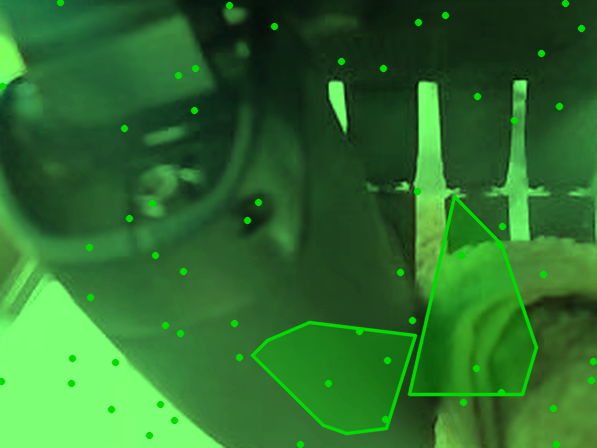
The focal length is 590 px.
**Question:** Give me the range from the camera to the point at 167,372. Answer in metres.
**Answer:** 0.071 m.

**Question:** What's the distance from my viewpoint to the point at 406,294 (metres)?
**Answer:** 0.080 m.

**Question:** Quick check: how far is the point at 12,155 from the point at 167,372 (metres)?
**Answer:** 0.027 m.

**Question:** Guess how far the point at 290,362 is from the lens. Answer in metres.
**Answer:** 0.069 m.

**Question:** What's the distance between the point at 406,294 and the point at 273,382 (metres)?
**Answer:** 0.021 m.

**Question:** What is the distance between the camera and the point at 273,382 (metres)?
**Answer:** 0.071 m.

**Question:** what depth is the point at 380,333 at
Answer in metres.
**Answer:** 0.074 m.

